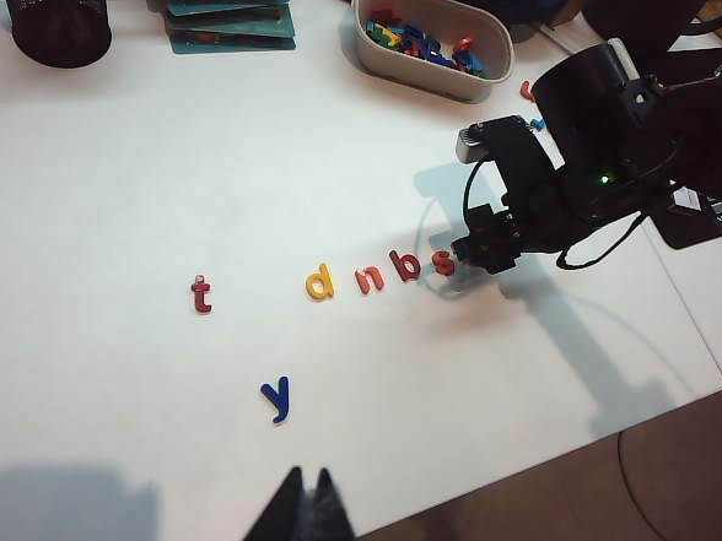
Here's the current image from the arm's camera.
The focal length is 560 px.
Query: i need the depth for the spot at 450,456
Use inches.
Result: 18.4 inches
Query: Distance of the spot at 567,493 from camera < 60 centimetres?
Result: no
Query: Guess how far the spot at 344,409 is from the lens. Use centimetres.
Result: 45.9 centimetres
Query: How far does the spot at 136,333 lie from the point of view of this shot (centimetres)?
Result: 43.7 centimetres
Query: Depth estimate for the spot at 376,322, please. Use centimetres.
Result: 50.2 centimetres
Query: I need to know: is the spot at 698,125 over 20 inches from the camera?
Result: no
